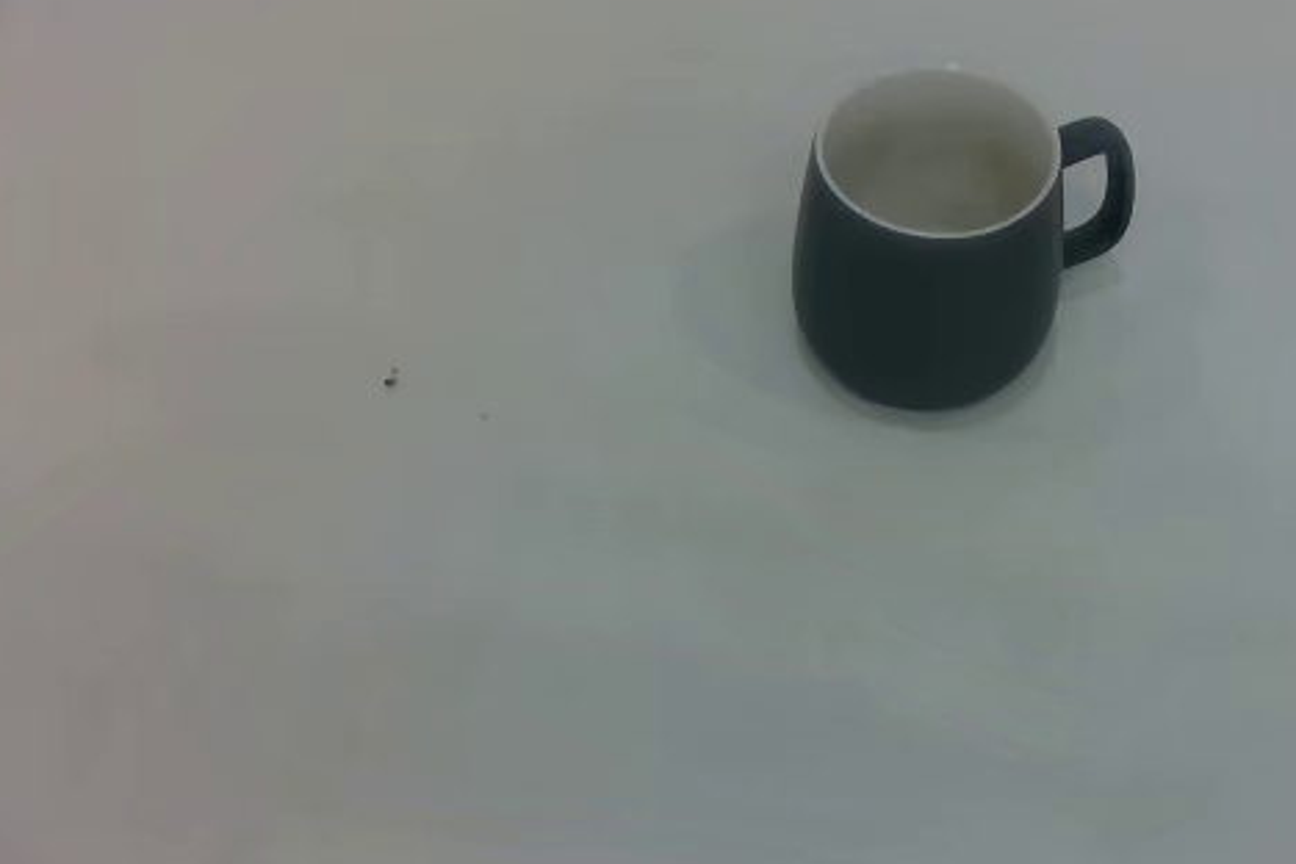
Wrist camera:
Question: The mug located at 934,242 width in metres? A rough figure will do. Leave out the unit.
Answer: 0.09

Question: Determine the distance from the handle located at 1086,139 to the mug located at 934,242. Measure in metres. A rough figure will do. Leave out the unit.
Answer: 0.11

